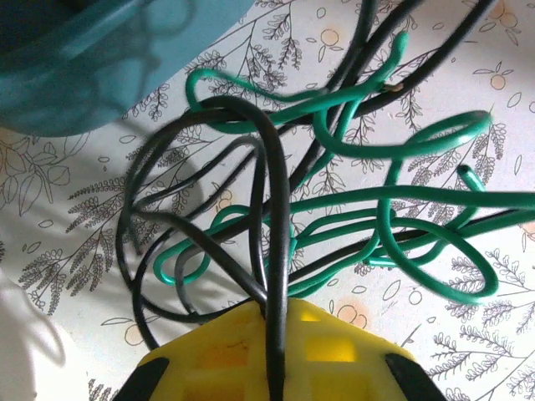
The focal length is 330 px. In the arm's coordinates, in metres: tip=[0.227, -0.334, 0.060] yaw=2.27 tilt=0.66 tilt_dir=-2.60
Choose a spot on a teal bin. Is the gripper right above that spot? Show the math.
Teal bin: pixel (73, 79)
Going straight down, the gripper lands at: (263, 303)
Error right in the image ≈ -0.060 m
Error up in the image ≈ 0.069 m
Image right, in the arm's axes = (cos(yaw), sin(yaw)) = (cos(2.27), sin(2.27)) = (-0.644, 0.765)
Image up, in the arm's axes = (-sin(yaw), cos(yaw)) = (-0.765, -0.644)
Move = error right * image right + error up * image up = -0.060 * (-0.644, 0.765) + 0.069 * (-0.765, -0.644) = (-0.014, -0.090) m
Goal = tip + move = (0.227, -0.334) + (-0.014, -0.090) = (0.213, -0.424) m
Length of the move = sqrt((-0.014)^2 + (-0.090)^2) = 0.091 m
Lined up (within 0.02 m)? 0.091 >= 0.02, so no
